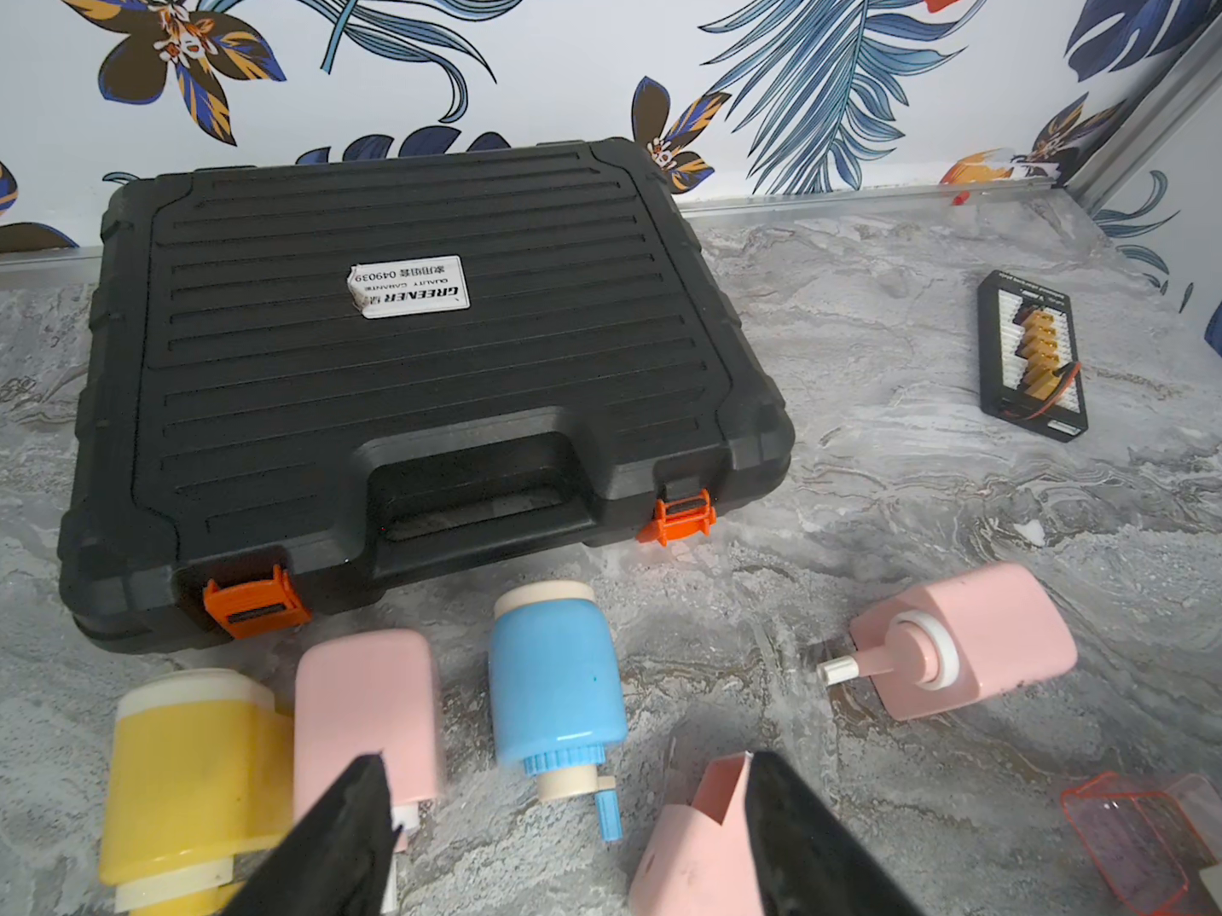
- Before I do anything, I need to know how wide the black case is. In inches, please. Roughly is fine. Just the number.
= 14
- How far away from the viewer does the blue sharpener sit in inches? Roughly is fine. Just the number.
= 9
- how far is the black case @ (402, 379) from the blue sharpener @ (557, 687) in real life
In inches, please. Roughly is fine. Just the number.
= 7
